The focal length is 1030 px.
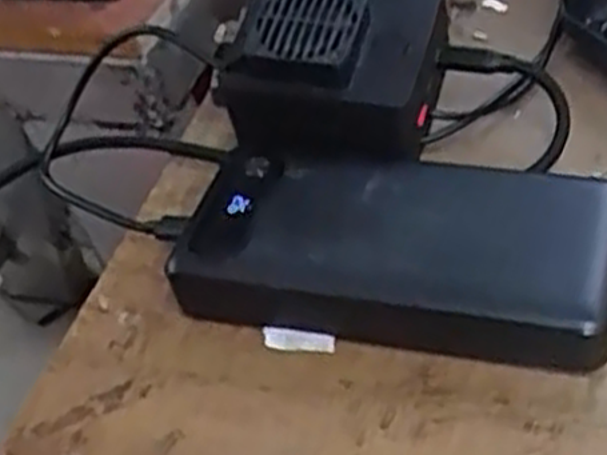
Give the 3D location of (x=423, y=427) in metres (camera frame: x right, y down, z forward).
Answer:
(0.039, 0.065, 0.328)

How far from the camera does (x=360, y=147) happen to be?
39.1 cm

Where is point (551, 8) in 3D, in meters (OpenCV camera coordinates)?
(0.119, -0.105, 0.486)

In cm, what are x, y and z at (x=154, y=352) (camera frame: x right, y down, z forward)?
(-5.3, 4.5, 37.3)

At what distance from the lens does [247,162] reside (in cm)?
39.9

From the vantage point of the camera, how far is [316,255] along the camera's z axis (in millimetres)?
359

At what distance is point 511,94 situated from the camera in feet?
1.391

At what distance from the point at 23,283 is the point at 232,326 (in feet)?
3.781

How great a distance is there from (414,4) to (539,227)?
0.388 feet

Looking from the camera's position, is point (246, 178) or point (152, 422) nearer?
point (152, 422)

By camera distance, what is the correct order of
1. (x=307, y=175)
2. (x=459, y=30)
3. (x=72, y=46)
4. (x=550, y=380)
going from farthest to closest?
1. (x=72, y=46)
2. (x=459, y=30)
3. (x=307, y=175)
4. (x=550, y=380)

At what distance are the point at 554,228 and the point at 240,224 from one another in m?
0.113

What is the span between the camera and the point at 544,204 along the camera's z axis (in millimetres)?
358

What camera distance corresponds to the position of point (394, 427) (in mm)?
331

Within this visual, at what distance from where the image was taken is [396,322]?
34.6 cm

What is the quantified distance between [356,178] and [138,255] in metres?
0.095

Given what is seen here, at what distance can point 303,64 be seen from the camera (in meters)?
0.391

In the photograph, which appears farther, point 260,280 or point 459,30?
point 459,30

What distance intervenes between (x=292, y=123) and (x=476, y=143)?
83 mm

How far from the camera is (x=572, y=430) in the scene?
12.51 inches

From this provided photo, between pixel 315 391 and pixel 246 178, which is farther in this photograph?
pixel 246 178

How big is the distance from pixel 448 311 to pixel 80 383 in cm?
13.3

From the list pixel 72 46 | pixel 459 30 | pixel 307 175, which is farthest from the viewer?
pixel 72 46
